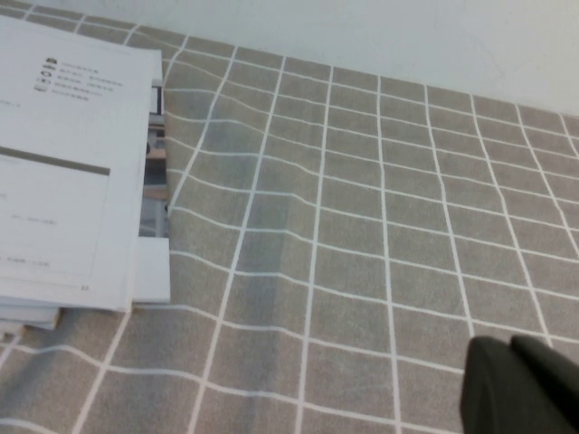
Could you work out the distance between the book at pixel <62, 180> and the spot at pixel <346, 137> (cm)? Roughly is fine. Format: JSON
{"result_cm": 23}
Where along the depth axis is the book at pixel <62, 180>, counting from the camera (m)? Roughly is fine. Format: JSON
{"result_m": 0.32}
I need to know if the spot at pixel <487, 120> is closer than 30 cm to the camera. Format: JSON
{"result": false}
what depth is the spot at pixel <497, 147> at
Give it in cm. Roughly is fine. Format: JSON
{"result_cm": 50}
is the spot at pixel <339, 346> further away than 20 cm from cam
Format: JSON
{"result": true}
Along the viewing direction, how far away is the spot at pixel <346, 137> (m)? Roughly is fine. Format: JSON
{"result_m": 0.46}
